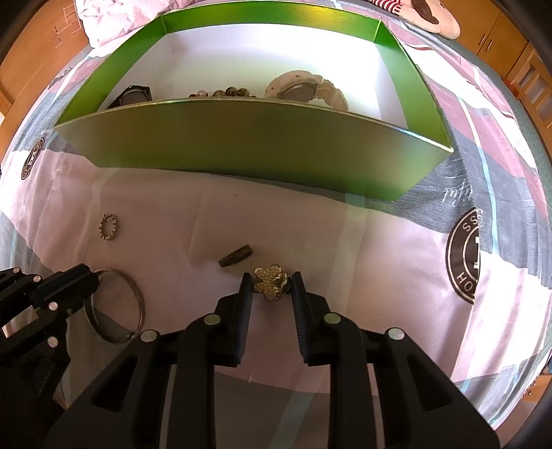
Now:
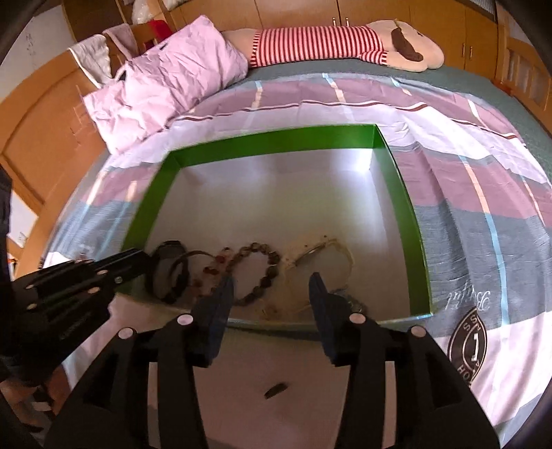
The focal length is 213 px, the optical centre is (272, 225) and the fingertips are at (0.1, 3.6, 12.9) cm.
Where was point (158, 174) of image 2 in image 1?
[137, 34]
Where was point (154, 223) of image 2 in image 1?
[122, 77]
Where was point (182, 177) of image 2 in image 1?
[166, 42]
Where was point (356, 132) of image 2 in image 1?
[360, 21]
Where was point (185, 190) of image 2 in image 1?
[167, 54]
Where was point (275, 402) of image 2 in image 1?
[236, 273]
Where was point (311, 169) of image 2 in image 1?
[310, 49]
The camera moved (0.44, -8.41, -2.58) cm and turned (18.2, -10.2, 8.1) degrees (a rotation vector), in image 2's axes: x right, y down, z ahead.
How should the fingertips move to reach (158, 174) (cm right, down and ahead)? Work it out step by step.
In image 1: (137, 34)
Lens distortion: too large to triangulate
Depth by eye ≈ 24.4 cm
Right of the camera ≈ -14.9 cm
Down from the camera ≈ -6.6 cm
From the fingertips = (right, down, depth) - fingertips = (-14.9, -6.6, 24.4) - (0.1, 3.6, 12.9) = (-15.0, -10.2, 11.5) cm
Between the fingers? no
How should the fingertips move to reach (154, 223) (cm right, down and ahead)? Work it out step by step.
In image 1: (122, 77)
Lens distortion: too large to triangulate
Depth by eye ≈ 23.7 cm
Right of the camera ≈ -14.8 cm
Down from the camera ≈ -0.2 cm
From the fingertips = (right, down, depth) - fingertips = (-14.8, -0.2, 23.7) - (0.1, 3.6, 12.9) = (-14.9, -3.8, 10.8) cm
Between the fingers? no
